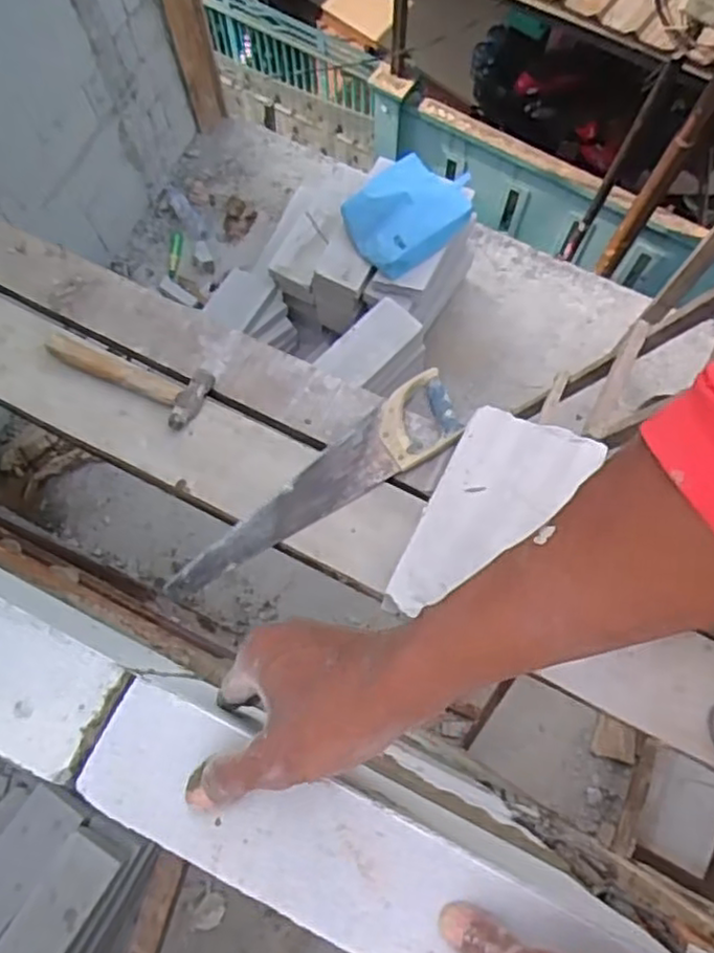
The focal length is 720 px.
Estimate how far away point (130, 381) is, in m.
1.145
